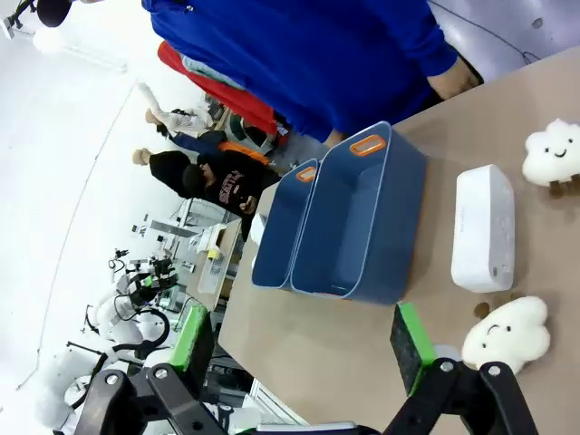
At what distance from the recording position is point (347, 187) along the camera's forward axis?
0.65m

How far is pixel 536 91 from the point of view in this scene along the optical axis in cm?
33.1

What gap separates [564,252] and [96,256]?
3913mm

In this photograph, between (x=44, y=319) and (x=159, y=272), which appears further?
(x=44, y=319)

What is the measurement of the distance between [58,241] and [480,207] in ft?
13.00

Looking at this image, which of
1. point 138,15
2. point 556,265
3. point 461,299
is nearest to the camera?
point 556,265

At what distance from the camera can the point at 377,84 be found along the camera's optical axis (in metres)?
0.59

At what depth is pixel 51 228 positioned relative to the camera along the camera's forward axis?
303.4 centimetres

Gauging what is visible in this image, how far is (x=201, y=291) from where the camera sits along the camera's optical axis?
7.138ft

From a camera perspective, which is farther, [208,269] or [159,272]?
[208,269]

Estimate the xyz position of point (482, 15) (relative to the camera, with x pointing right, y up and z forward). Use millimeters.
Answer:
(1192, 1293, 1492)

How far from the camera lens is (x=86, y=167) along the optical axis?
3.25 meters

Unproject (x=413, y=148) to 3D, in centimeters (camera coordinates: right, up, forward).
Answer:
(19.2, 11.8, 48.1)

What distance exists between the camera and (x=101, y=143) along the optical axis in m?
3.33

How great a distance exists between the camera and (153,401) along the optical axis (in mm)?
88

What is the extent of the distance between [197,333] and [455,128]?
495 mm

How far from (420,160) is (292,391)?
0.49m

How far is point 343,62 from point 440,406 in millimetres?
590

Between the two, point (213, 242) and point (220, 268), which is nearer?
point (220, 268)

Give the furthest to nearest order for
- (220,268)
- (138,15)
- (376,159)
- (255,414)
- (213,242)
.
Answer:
(138,15)
(213,242)
(220,268)
(255,414)
(376,159)

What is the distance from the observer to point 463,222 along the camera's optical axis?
31.7 centimetres

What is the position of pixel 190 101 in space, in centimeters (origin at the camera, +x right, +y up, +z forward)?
(-129.0, 157.5, 391.4)

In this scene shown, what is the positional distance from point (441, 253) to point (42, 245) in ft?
13.03
